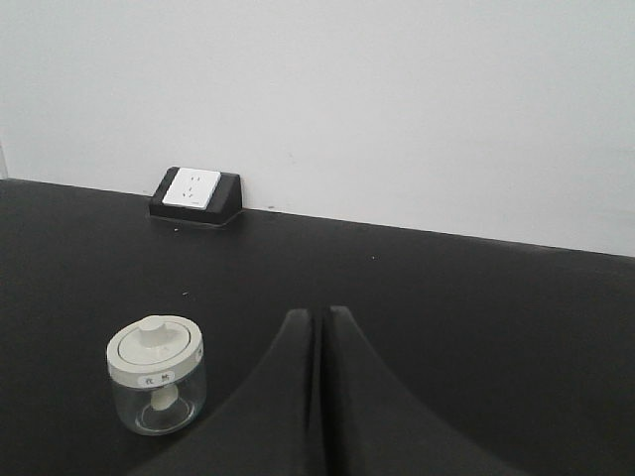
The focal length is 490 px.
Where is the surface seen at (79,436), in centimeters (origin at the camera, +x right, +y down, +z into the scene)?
(-20.9, 18.8, 43.8)

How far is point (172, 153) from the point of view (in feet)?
3.086

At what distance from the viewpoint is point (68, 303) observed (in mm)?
633

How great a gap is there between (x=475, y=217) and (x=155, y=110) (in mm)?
608

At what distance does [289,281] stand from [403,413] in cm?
61.2

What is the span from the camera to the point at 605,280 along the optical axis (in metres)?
0.695

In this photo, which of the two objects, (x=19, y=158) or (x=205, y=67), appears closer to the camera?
(x=205, y=67)

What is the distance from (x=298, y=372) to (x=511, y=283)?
2.156 ft

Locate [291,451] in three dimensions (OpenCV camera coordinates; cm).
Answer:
(-0.3, 3.0, 6.5)

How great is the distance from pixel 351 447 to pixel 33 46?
3.573ft

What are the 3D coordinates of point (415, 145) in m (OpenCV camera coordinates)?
(0.162, -0.129, 0.793)

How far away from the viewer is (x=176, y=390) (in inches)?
16.37

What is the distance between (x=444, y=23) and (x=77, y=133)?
28.66 inches

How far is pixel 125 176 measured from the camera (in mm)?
997

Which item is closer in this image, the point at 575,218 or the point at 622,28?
the point at 622,28

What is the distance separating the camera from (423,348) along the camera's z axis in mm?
550

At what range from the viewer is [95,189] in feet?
3.372

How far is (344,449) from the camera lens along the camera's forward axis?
0.236ft

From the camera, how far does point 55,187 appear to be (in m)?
1.029

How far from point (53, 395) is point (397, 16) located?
0.651 m

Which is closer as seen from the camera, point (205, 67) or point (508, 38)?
point (508, 38)

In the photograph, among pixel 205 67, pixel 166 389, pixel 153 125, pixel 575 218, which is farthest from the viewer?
pixel 153 125

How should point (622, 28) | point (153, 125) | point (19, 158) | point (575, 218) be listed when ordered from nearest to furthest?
1. point (622, 28)
2. point (575, 218)
3. point (153, 125)
4. point (19, 158)
